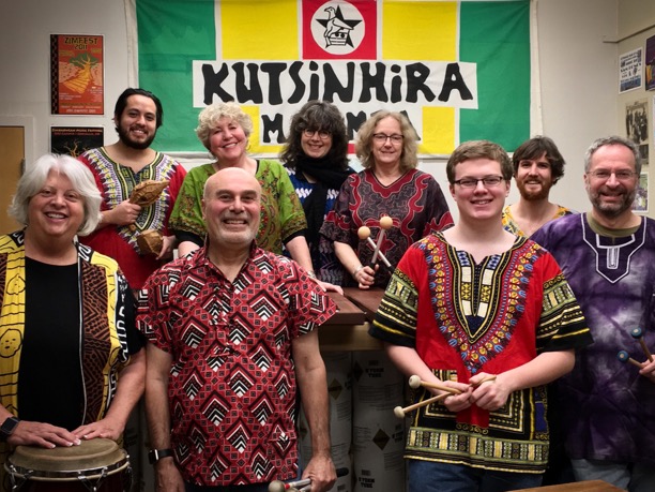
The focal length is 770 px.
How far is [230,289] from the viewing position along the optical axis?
85.8 inches

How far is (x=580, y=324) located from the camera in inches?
84.8

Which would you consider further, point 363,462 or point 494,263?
point 363,462

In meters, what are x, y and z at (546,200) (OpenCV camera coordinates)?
(0.95, -0.20, 3.35)

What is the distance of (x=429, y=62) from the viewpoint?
5018 mm

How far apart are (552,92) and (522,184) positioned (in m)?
2.13

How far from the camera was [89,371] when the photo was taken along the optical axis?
2191 millimetres

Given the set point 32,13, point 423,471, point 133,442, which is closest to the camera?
point 423,471

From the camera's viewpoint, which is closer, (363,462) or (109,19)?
(363,462)

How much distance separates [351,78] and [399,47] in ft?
1.25

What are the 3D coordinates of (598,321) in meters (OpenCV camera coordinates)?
(0.85, 0.23, 2.40)

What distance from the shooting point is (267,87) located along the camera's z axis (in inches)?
192

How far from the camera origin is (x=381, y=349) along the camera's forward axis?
2.81 metres

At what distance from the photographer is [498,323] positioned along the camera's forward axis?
2.15 metres

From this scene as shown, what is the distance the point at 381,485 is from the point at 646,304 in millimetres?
1196

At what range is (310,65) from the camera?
4918 millimetres

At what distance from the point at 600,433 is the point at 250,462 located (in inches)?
43.0

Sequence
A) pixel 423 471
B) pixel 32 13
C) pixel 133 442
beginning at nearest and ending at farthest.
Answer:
pixel 423 471 < pixel 133 442 < pixel 32 13

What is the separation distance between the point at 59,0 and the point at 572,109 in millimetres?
3374

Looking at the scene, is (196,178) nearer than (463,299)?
No

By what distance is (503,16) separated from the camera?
511cm

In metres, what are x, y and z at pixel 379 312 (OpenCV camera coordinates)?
(0.15, 0.20, 2.27)

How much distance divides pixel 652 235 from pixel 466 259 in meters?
0.66
